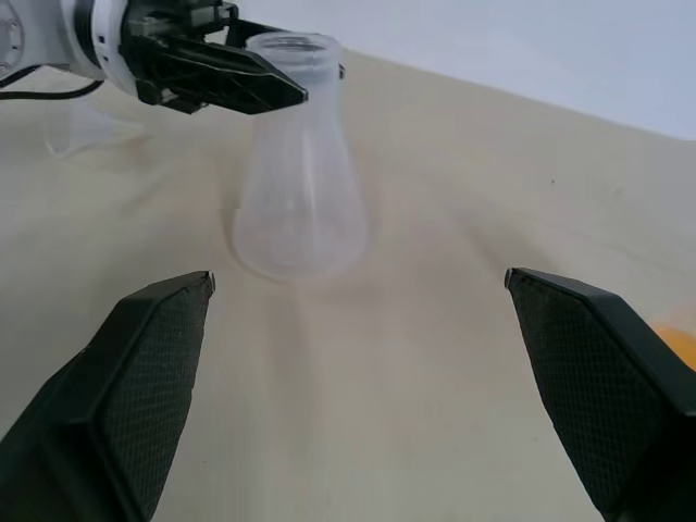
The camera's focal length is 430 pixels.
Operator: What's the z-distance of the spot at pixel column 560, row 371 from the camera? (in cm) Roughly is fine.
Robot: About 8cm
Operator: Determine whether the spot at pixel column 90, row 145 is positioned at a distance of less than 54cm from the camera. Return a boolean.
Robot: True
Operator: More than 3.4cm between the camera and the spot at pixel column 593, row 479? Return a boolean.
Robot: True
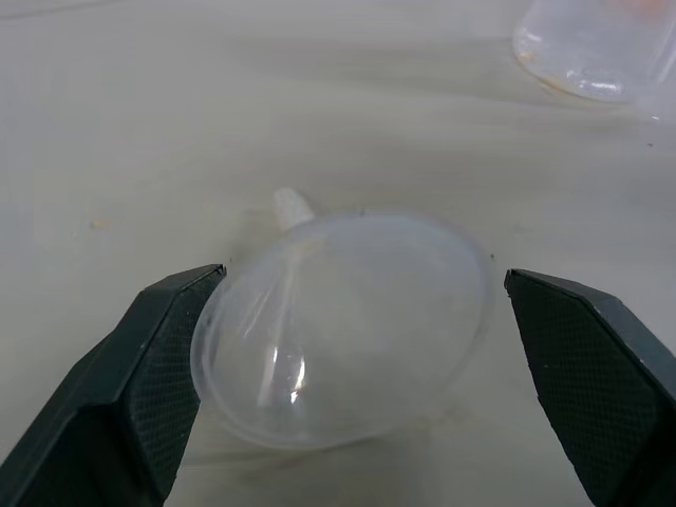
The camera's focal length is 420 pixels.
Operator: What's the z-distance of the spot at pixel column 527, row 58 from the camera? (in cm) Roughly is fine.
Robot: About 22cm
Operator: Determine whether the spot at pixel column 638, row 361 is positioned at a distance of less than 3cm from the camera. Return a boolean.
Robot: False
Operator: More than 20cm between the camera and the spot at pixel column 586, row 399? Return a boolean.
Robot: False
